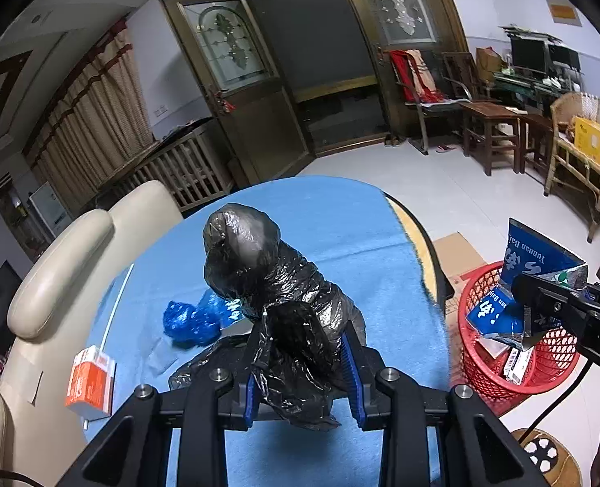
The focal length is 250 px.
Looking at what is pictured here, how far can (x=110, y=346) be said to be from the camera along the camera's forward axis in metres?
0.420

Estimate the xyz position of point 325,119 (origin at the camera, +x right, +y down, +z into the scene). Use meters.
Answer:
(0.275, -1.339, 2.466)

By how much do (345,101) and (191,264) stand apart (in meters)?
2.463

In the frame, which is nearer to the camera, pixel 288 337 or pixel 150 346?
pixel 288 337

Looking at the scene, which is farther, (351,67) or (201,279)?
(351,67)

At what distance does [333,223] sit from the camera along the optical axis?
1.582 ft

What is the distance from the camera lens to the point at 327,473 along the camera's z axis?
16.6 centimetres

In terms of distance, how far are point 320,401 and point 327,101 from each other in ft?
9.020

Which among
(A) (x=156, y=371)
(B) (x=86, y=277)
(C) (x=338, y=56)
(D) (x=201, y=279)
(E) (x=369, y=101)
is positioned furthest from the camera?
(E) (x=369, y=101)

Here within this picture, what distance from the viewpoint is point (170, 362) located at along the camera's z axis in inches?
13.48

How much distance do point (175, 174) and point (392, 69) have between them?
88.64 inches

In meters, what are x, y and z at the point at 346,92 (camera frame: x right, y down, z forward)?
(0.482, -1.579, 2.261)

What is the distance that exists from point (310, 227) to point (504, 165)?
6.262 feet

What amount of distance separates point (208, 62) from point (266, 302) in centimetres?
201.8

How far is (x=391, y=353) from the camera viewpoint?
0.250 m

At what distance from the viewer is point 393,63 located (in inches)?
70.52

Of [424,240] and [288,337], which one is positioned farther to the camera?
[424,240]

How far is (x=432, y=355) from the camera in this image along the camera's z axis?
0.747 feet

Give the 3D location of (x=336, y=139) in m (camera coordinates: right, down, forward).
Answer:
(0.404, -1.155, 2.597)

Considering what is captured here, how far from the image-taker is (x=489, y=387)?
21.7 cm

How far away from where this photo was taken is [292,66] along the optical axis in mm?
2033

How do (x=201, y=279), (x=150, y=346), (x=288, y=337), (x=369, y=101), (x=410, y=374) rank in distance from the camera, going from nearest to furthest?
(x=288, y=337) < (x=410, y=374) < (x=150, y=346) < (x=201, y=279) < (x=369, y=101)

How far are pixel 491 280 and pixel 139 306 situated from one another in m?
0.726
